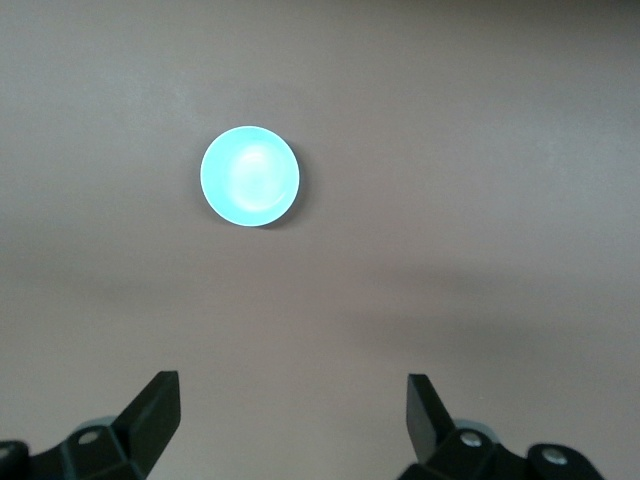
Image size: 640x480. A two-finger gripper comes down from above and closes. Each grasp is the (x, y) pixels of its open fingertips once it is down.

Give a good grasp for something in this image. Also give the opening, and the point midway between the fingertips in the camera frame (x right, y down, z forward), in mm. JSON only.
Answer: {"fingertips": [[254, 150], [255, 120]], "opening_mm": 37, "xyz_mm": [-86, -135, 493]}

